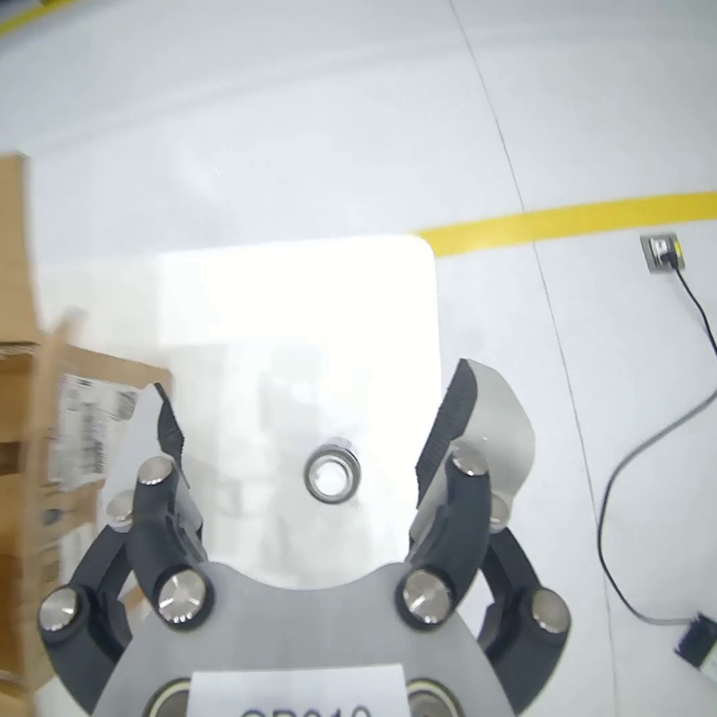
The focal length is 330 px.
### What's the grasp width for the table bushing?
It measures about 41 millimetres.

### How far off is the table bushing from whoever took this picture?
I'd estimate 236 millimetres.

